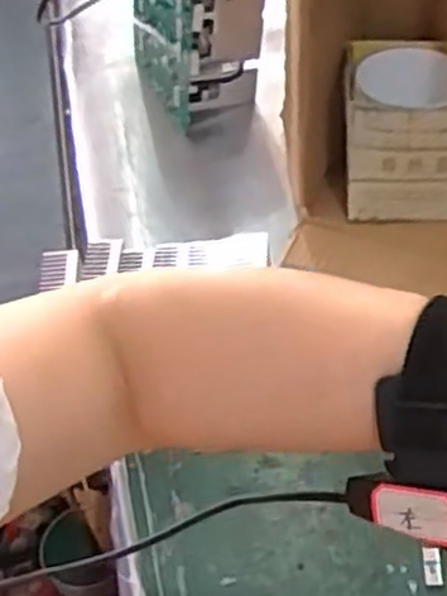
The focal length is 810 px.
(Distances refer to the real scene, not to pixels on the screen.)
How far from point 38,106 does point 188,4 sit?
0.233 meters

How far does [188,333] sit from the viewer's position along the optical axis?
0.341 meters

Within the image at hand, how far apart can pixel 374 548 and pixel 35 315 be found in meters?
0.267

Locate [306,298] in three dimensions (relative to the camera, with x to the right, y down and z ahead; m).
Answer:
(0.033, 0.001, 0.324)

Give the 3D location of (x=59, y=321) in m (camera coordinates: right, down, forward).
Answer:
(-0.069, 0.011, 0.358)

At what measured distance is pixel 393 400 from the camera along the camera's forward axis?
0.988ft

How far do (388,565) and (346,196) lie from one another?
0.332 m

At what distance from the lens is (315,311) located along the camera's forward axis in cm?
32.0

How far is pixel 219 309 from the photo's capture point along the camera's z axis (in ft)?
1.101

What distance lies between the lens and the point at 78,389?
1.166 feet

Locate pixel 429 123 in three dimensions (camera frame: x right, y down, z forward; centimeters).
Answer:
(16.4, -13.7, 64.4)

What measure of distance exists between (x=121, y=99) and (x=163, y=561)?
0.576m

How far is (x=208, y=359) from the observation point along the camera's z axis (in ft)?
1.111

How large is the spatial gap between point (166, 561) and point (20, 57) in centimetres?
67.1

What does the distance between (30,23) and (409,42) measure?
1.617 ft

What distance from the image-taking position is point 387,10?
688mm

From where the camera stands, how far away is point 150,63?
91.3 cm

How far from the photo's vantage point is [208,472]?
0.553 metres
